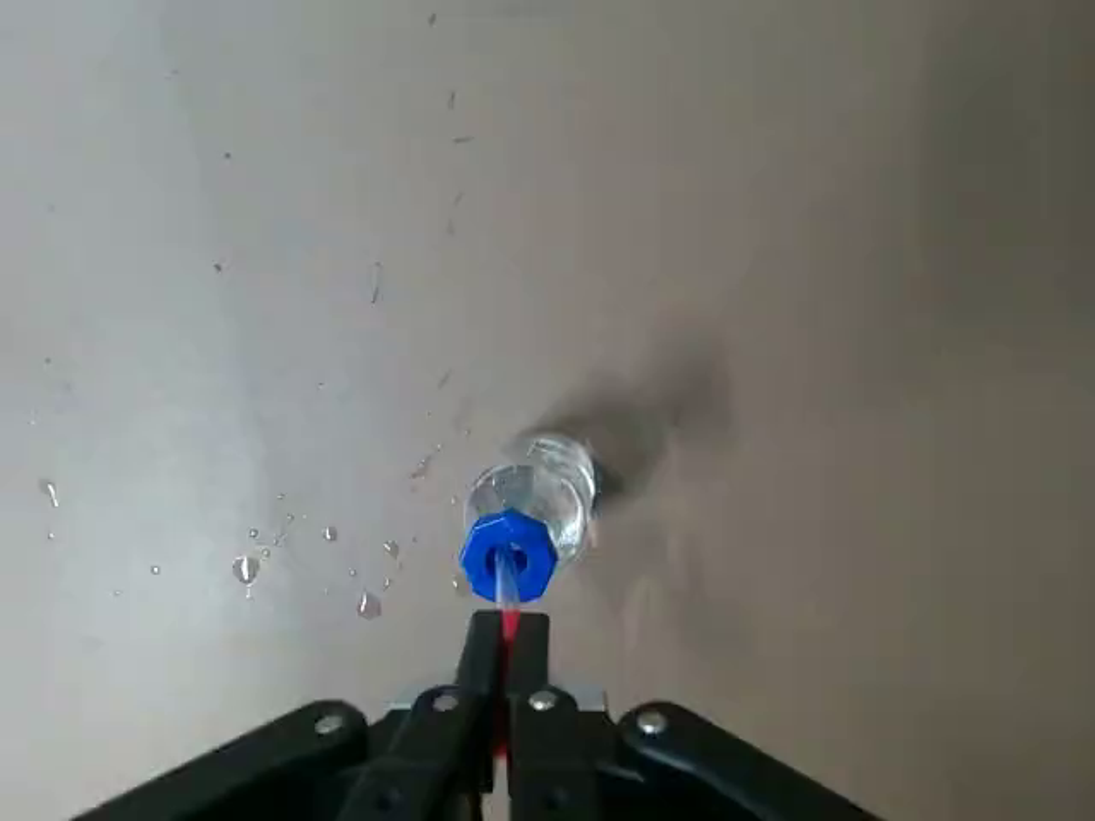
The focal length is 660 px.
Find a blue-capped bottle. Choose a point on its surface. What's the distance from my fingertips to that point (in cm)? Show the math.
Where the fingertips would meet: pixel (513, 645), depth ≈ 15.6 cm
Blue-capped bottle: pixel (531, 503), depth ≈ 26.5 cm
Forward = object depth - fingertip depth = 26.5 - 15.6 = 10.9 cm
Right of the fingertips ≈ 0.1 cm
Down from the fingertips ≈ -1.9 cm
Distance = √(forward² + right² + down²) = √(10.9² + 0.1² + (-1.9)²) = 11.1 cm
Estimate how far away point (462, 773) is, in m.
0.103
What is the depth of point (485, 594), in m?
0.249
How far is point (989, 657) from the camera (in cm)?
34.7
